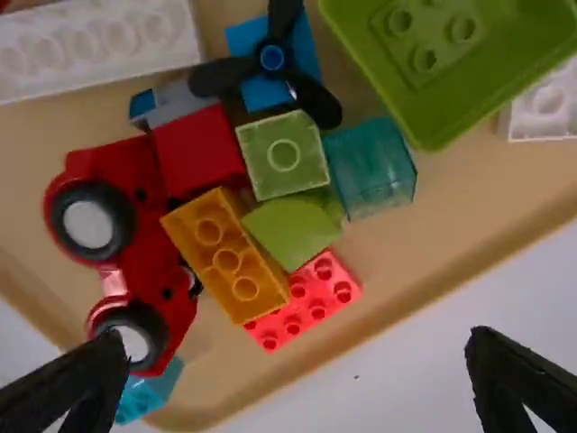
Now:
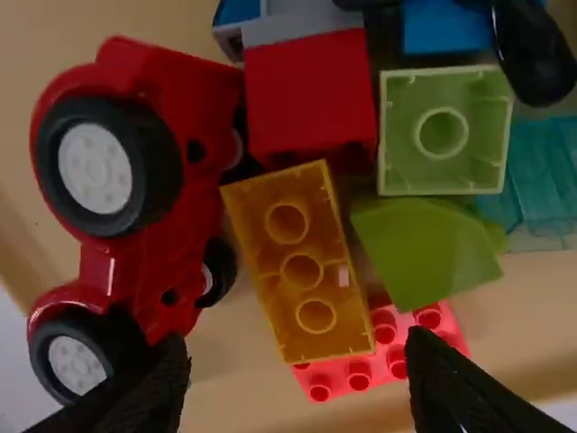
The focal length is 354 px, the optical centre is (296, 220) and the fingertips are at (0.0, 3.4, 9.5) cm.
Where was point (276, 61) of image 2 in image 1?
[171, 134]
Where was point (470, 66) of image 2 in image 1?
[287, 111]
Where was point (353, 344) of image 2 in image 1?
[275, 302]
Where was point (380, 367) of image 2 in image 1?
[304, 315]
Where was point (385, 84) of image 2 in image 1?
[239, 134]
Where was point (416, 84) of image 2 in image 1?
[259, 129]
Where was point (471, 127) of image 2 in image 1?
[300, 147]
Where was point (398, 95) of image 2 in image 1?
[252, 137]
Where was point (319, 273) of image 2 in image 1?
[239, 259]
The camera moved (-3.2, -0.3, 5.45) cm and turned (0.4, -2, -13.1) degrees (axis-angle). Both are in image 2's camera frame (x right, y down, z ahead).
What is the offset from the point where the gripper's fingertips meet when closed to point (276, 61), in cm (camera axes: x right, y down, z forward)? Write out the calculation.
Same point in image 1: (171, 134)
Lens distortion: small
With the camera's turn undone = (171, 134) rotated by (-0.4, 2, 13.1) degrees = (207, 113)
Parallax in x = 207 - 276 = -69 px
Pixels from centre = 207 - 296 = -89 px
Depth = (focal length × move right - pixels from centre × move ahead) / parallax = (354 × (-3.2) - (-89) × 5.45) / (-69) = (-1132.8 - (-485.05)) / (-69) = -647.75 / (-69) = 9.4 cm
Right of the camera = (x - centre x) × depth / focal length = (276 - 296) × 9.4 / 354 = -0.5 cm
Down from the camera = (y - centre y) × depth / focal length = (61 - 220) × 9.4 / 354 = -4.2 cm
From the fingertips = (right, down, depth) - fingertips = (-0.5, -4.2, 9.4) - (0.0, 3.4, 9.5) = (-0.5, -7.6, -0.1) cm
If I closed now, would that point be between the fingertips? no
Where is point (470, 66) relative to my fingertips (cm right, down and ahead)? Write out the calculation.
Same point in image 1: (287, 111)
Lens distortion: small
With the camera's turn undone = (287, 111) rotated by (-0.4, 2, 13.1) degrees = (324, 116)
Parallax in x = 324 - 470 = -146 px
Pixels from centre = 324 - 296 = 28 px
Depth = (focal length × move right - pixels from centre × move ahead) / parallax = (354 × (-3.2) - 28 × 5.45) / (-146) = (-1132.8 - 152.6) / (-146) = -1285.4 / (-146) = 8.8 cm
Right of the camera = (x - centre x) × depth / focal length = (470 - 296) × 8.8 / 354 = 4.3 cm
Down from the camera = (y - centre y) × depth / focal length = (66 - 220) × 8.8 / 354 = -3.8 cm
From the fingertips = (right, down, depth) - fingertips = (4.3, -3.8, 8.8) - (0.0, 3.4, 9.5) = (4.3, -7.2, -0.7) cm
If I closed now, would that point be between the fingertips? no
